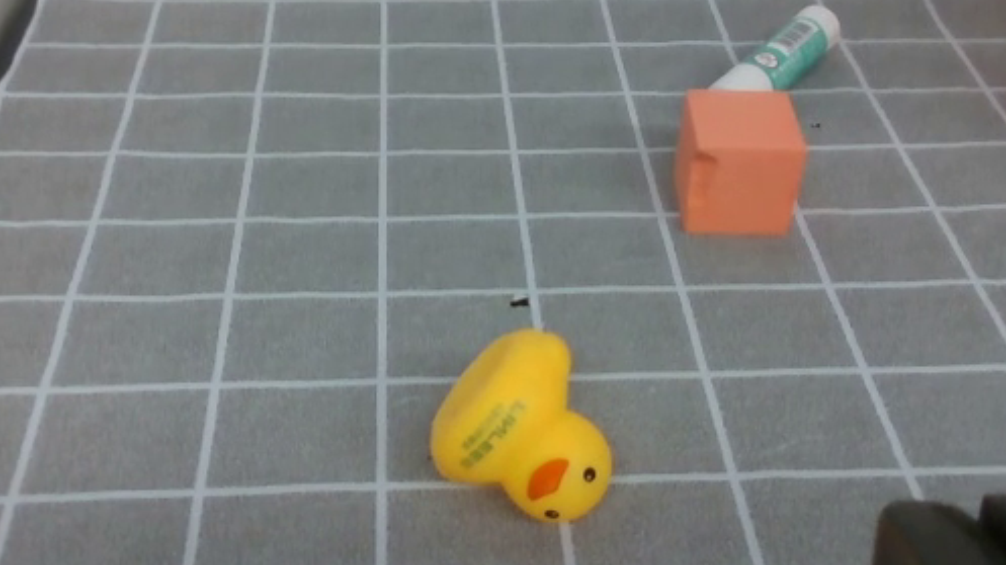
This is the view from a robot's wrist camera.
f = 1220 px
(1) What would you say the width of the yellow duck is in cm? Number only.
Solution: 4.8
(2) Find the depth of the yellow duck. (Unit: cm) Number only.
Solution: 30.9
